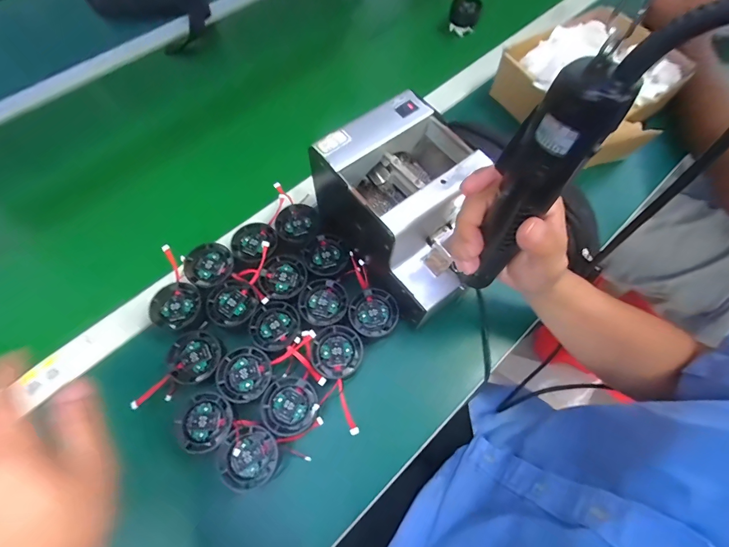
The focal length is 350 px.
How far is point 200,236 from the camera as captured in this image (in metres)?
1.76

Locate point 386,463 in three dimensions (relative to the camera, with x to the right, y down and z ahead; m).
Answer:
(0.026, 0.222, 0.410)

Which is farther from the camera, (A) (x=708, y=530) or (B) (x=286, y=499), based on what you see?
(B) (x=286, y=499)

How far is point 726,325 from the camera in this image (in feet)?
1.84

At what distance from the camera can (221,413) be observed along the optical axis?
0.34 meters

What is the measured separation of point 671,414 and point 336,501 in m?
0.32

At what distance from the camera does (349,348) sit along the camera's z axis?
14.26 inches

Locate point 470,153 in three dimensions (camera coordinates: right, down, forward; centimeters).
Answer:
(10.0, -11.4, 33.3)

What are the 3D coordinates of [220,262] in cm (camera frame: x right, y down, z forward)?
(-16.2, -1.2, 39.6)

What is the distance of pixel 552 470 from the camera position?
326 mm

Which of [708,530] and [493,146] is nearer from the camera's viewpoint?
[708,530]

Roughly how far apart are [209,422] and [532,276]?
1.036 feet

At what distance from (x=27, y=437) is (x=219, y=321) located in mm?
163

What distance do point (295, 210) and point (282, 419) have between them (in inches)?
9.22

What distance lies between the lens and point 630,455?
0.868 ft

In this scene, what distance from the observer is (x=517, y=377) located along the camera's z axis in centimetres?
101.6

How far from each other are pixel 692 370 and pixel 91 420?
513 mm

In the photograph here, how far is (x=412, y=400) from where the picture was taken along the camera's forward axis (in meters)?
0.43

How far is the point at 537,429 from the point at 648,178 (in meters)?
0.45

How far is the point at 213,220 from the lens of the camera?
70.82 inches

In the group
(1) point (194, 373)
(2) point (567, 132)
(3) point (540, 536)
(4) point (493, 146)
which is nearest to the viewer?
(2) point (567, 132)

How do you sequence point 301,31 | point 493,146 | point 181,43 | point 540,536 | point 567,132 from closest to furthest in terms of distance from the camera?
1. point 567,132
2. point 540,536
3. point 493,146
4. point 181,43
5. point 301,31

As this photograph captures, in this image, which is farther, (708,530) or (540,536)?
(540,536)
